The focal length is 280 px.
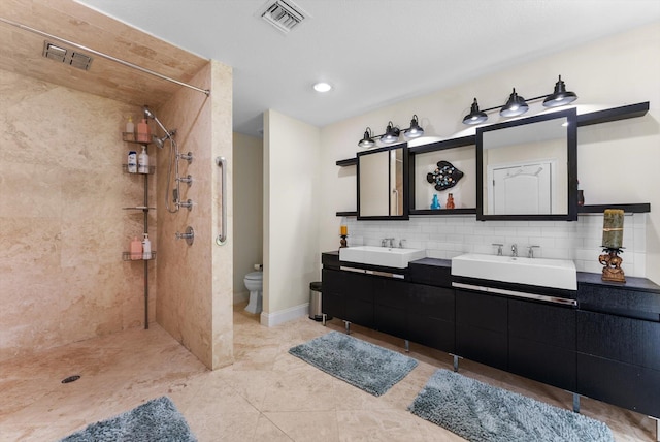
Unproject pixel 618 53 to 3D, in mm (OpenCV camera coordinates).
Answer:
(1951, -1134, 1914)

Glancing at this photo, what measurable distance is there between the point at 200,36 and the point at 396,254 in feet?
7.29

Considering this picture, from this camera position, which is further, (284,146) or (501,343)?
(284,146)

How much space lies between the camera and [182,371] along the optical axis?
2.20 metres

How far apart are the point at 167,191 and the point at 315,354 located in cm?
204

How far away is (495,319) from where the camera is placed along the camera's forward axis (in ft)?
6.61

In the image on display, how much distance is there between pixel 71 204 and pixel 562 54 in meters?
4.33

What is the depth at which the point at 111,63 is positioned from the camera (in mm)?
2215

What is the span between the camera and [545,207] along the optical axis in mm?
2092

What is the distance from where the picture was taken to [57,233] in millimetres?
2582

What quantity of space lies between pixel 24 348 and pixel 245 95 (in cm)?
297

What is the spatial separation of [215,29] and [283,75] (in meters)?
0.70

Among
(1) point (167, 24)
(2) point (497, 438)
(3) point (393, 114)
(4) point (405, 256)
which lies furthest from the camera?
(3) point (393, 114)

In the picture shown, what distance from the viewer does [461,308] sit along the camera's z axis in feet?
7.09

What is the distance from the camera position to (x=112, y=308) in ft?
9.51

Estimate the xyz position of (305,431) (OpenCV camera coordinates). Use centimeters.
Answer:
(-14, 119, 160)

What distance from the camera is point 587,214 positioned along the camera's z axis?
1.95 metres

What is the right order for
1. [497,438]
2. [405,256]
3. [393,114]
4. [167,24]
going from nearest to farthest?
[497,438], [167,24], [405,256], [393,114]

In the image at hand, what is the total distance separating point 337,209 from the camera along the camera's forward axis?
358cm

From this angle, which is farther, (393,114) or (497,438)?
(393,114)

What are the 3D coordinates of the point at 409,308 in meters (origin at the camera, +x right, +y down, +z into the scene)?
(0.69, 0.76, 2.45)

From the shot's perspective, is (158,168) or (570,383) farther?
(158,168)

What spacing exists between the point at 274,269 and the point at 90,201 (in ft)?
6.30
